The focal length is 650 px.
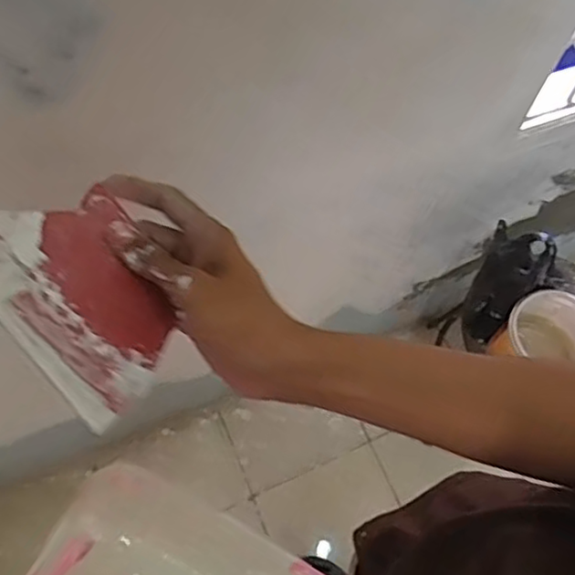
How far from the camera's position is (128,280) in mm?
387

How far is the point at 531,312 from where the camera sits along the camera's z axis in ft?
3.894

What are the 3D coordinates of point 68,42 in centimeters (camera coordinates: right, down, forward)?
(-18.6, -20.9, 54.7)

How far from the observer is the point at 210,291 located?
36.1 cm

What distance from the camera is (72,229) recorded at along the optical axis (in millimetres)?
380

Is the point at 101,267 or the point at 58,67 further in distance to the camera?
the point at 58,67

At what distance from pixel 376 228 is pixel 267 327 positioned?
821 mm

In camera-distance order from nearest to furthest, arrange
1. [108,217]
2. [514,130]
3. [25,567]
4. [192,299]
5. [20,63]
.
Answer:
[192,299] → [108,217] → [20,63] → [514,130] → [25,567]

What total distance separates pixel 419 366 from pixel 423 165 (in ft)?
2.321

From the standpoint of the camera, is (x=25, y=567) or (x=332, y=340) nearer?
(x=332, y=340)

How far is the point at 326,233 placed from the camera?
1.134m

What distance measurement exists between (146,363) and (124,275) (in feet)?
0.182

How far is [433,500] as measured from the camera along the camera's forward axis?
55.3 centimetres

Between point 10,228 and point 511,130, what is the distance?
2.866 ft

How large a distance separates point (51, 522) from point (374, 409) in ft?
4.296

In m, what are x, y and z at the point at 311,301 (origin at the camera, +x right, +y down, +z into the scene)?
(0.049, 0.027, 1.288)

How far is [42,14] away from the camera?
516 millimetres

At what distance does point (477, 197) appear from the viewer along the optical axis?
1.185m

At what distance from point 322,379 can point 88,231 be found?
0.534ft

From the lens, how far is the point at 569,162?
1212 mm

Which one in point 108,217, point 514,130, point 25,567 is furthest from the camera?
point 25,567

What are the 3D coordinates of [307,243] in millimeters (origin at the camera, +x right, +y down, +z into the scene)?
(36, -80, 1139)

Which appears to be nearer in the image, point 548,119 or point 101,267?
point 101,267
